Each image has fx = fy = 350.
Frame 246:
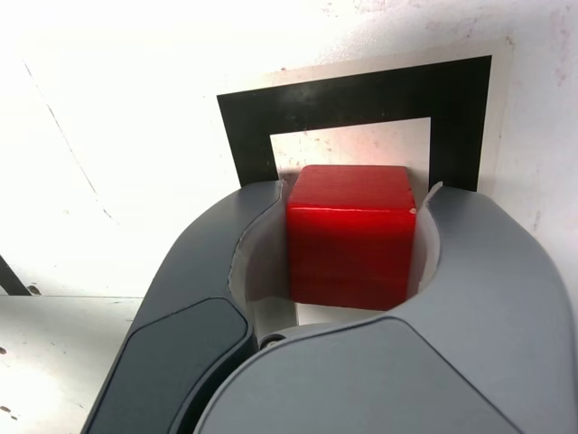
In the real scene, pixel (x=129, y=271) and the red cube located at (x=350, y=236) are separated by fifteen centimetres, point to point.
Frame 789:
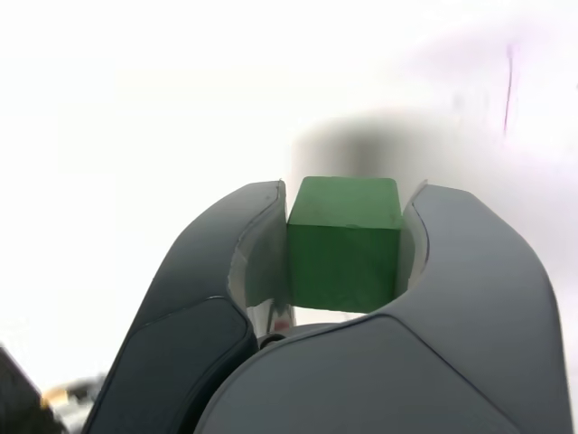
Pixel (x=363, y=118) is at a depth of twenty-eight centimetres.
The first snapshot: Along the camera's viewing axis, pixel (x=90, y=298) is twenty-two centimetres out.
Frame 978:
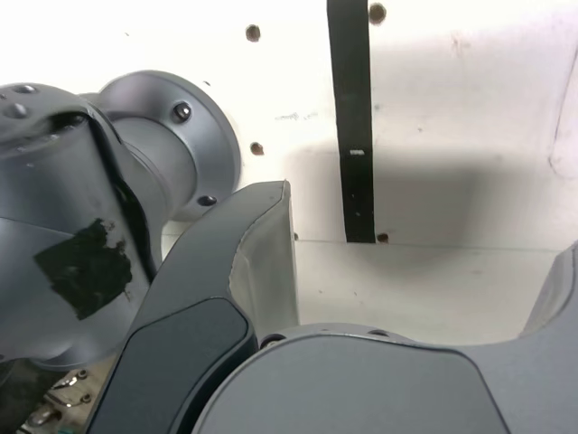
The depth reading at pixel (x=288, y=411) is five centimetres.
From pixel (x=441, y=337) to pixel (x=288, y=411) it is twenty-seven centimetres.
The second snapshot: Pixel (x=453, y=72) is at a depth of twenty-six centimetres.
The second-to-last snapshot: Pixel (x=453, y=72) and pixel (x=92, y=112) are twenty-nine centimetres apart.
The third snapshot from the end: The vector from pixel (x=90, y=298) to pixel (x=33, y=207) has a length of seven centimetres.
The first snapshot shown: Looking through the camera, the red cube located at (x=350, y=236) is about eleven centimetres away.
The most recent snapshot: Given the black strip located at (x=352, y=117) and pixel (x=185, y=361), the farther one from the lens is the black strip located at (x=352, y=117).
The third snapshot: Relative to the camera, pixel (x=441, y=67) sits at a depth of eighteen centimetres.
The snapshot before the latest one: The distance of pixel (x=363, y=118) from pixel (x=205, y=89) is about thirteen centimetres.
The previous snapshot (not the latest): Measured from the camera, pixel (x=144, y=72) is twenty-eight centimetres away.
